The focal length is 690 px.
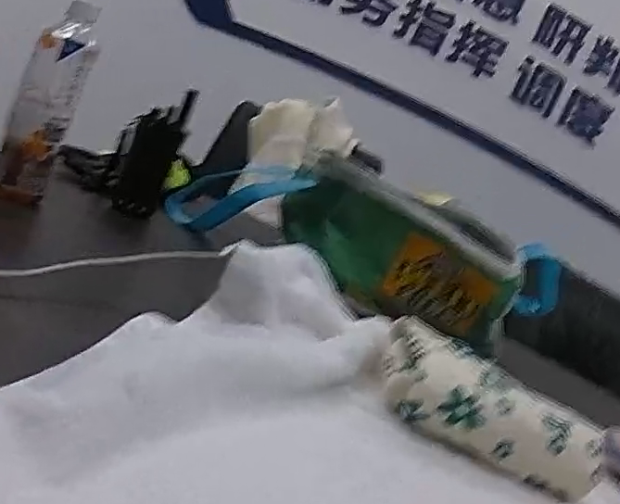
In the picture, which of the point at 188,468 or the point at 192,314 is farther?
the point at 192,314

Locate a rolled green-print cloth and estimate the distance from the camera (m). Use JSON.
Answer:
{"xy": [488, 420], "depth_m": 0.458}

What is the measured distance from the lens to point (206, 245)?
77.6 centimetres

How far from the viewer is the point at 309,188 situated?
33.23 inches

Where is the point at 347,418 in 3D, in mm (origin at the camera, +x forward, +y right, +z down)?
(436, 24, 107)

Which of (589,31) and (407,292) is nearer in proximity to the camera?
(407,292)

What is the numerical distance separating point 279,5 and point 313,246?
6.778ft

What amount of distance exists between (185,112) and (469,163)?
206.5 cm

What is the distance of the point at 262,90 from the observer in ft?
8.741

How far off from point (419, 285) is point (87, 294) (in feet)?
1.411

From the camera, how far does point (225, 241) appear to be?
0.847 meters

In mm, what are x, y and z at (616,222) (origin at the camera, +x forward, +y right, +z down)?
(2691, 1268, -177)

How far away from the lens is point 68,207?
685 mm

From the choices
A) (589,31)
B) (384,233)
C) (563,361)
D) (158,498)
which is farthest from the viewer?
(589,31)

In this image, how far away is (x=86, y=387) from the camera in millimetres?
273

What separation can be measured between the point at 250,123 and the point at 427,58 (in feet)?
3.231

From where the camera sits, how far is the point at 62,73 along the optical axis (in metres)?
0.615

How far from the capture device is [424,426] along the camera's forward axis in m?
0.462

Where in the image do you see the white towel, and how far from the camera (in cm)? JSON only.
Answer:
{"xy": [136, 424], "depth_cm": 29.0}
